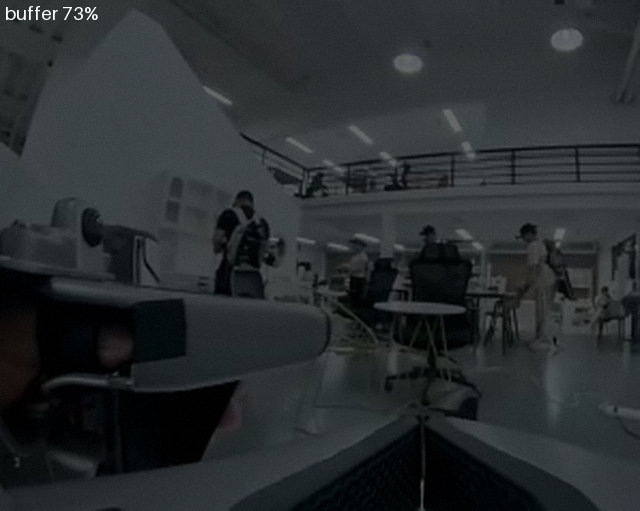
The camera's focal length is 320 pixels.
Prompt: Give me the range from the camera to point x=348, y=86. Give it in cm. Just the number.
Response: 682

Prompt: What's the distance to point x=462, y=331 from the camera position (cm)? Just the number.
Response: 197

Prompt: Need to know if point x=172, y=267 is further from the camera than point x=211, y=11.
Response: no

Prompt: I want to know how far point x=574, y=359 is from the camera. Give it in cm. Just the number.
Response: 264

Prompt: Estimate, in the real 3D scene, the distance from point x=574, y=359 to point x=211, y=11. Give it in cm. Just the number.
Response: 803

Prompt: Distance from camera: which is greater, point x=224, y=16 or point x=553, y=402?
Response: point x=224, y=16

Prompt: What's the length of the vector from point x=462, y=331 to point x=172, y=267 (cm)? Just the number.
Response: 323

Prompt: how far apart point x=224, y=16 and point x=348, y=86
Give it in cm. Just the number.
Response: 291

